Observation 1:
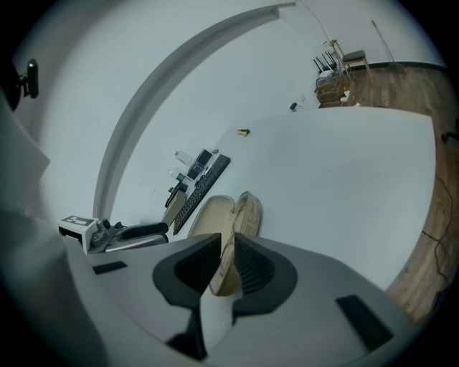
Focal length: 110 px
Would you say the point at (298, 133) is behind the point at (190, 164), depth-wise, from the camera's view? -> no
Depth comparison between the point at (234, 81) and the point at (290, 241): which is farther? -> the point at (234, 81)
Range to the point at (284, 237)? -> 12.7 cm
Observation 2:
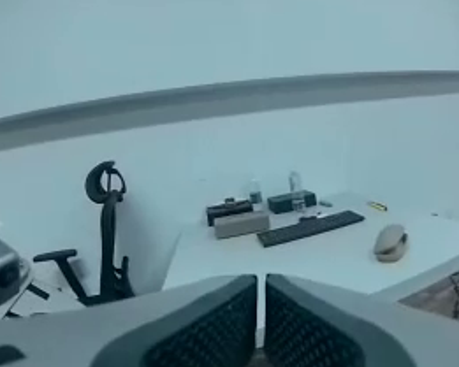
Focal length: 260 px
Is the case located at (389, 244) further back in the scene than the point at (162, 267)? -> no
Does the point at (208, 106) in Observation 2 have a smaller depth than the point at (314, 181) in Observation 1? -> no
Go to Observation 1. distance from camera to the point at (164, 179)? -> 85.9 cm
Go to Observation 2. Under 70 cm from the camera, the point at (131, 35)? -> no
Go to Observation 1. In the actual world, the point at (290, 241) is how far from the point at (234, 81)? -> 111.4 cm
